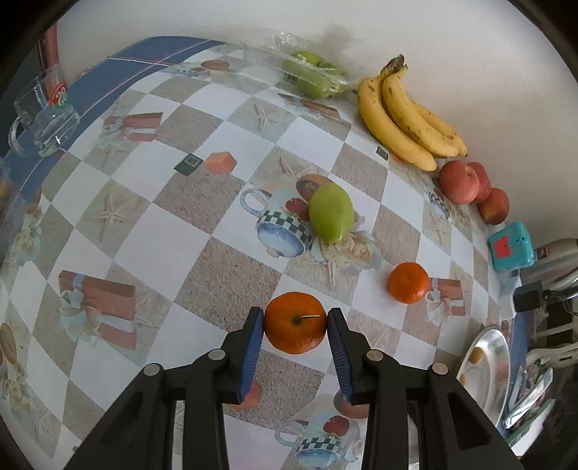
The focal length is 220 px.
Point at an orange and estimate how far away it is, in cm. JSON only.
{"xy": [296, 319], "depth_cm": 11.0}
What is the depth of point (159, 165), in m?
0.175
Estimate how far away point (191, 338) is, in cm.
14.3
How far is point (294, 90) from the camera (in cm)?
26.8
